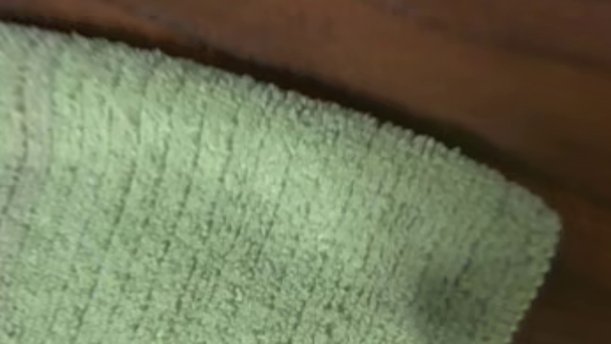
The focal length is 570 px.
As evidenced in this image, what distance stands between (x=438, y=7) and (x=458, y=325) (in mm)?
74

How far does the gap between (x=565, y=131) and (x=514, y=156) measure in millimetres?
13

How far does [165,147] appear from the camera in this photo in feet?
0.463

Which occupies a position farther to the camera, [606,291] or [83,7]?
[83,7]

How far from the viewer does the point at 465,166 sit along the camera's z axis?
0.131 m

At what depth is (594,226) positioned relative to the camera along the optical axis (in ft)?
0.426

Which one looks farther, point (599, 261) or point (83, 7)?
point (83, 7)

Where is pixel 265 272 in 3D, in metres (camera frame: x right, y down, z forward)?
(-0.010, 0.024, 0.138)

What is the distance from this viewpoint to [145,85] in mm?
141

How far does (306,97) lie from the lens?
14.0 cm

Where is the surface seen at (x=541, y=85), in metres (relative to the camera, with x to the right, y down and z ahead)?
(0.054, -0.020, 0.133)

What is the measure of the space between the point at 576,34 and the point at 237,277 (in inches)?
3.81

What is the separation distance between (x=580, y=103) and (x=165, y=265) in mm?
105

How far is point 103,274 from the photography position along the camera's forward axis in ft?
0.470

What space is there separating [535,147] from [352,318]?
0.058 m

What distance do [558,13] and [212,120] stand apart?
83 mm

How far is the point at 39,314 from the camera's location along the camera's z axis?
0.475 feet

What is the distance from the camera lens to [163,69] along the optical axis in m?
0.141

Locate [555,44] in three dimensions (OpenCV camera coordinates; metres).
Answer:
(0.057, -0.029, 0.133)

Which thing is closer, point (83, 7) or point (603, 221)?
point (603, 221)

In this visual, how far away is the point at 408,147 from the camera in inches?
5.22
